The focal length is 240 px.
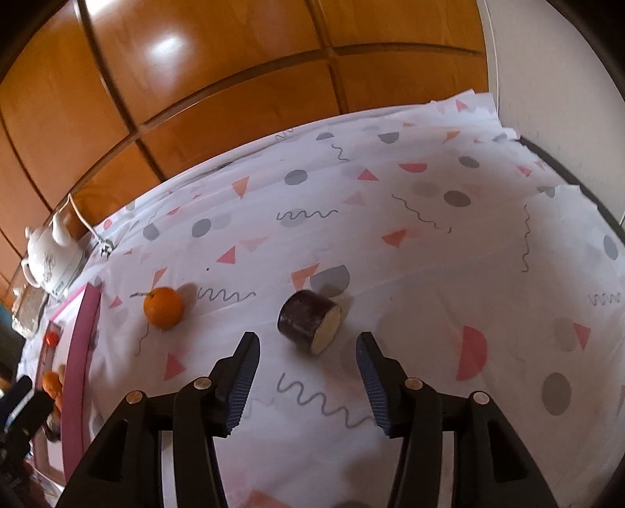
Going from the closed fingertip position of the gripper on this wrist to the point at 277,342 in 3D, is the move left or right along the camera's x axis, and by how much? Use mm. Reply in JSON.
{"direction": "left", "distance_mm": 22}

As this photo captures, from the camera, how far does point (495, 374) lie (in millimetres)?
107

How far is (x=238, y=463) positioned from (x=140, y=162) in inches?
20.73

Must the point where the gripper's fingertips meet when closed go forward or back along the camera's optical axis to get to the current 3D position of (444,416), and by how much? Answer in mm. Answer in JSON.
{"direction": "back", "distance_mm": 69}

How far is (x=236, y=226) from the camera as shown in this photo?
0.275 m

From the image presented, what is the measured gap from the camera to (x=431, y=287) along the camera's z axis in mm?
162

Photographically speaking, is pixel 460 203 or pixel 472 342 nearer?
pixel 472 342

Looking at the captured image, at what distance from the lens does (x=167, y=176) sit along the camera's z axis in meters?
0.412

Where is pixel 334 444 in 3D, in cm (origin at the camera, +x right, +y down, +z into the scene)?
(1.6, 9.9, 11.3)

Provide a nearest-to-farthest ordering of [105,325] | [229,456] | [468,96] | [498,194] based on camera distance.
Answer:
[229,456], [498,194], [105,325], [468,96]

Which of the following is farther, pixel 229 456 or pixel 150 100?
pixel 150 100

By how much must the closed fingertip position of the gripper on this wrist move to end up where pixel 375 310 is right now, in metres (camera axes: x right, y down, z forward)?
(0.047, -0.010, 0.034)

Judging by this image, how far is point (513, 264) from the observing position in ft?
0.484

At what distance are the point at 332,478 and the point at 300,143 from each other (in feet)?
1.387

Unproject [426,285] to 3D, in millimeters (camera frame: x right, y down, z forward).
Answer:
(89, 9, 164)

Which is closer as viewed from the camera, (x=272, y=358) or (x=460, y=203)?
(x=272, y=358)

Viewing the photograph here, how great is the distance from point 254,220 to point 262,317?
133 mm

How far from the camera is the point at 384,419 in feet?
0.216

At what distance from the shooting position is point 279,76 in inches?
12.33

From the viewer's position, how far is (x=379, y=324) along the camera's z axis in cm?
15.6

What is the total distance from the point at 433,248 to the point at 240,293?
0.172 m

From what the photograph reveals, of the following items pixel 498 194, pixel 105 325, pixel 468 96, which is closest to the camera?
pixel 498 194

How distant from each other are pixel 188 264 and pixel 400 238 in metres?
0.229

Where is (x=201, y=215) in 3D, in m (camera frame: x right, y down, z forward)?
(-0.149, -0.081, 0.309)

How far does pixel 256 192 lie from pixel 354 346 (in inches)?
9.32

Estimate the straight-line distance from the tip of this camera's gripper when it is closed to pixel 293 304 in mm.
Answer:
25

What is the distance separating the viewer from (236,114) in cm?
35.3
